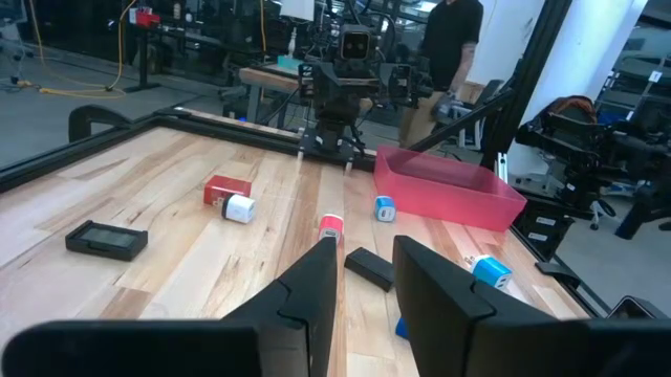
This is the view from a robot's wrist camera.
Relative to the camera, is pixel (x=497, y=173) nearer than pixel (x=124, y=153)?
no
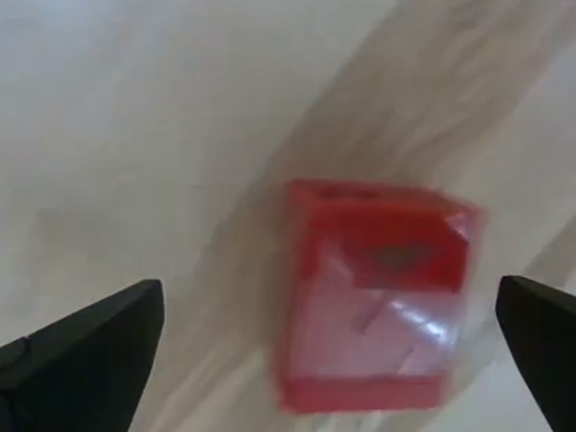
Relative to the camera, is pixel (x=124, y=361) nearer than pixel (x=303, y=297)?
yes
